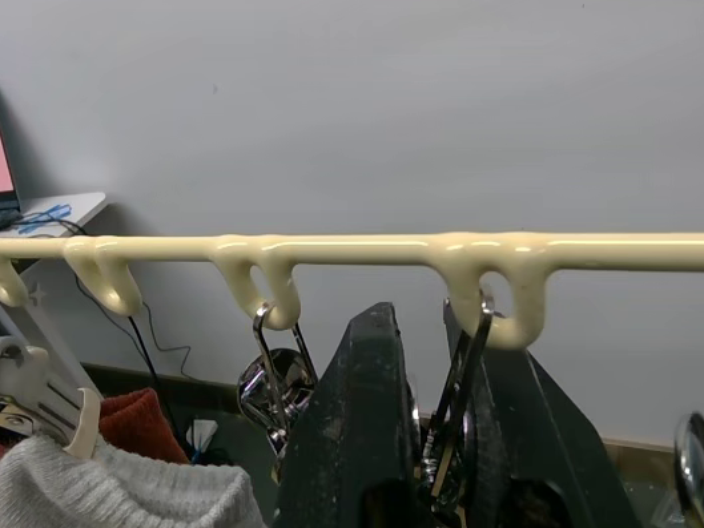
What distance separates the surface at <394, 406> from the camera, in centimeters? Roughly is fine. Close to 7 centimeters.
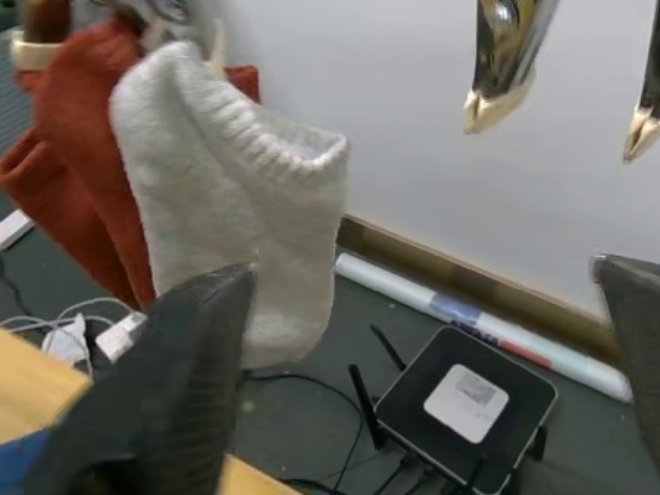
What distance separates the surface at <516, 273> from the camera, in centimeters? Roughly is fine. Close to 105 centimeters.
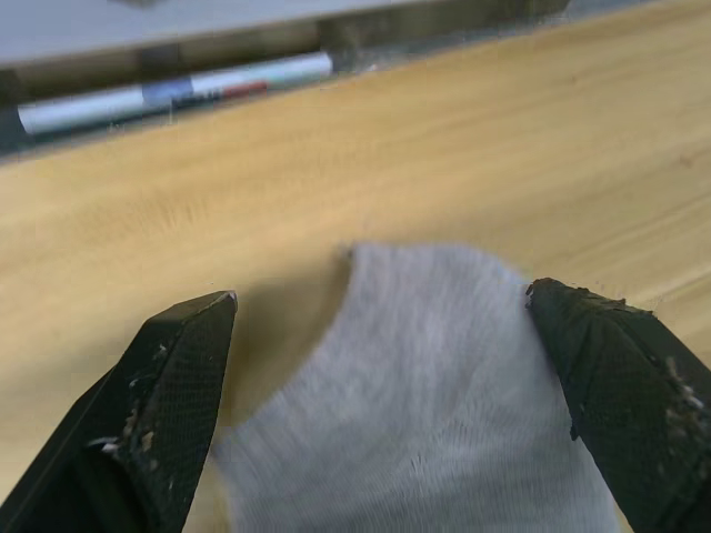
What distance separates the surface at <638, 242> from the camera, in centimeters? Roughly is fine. Close to 13 centimeters.
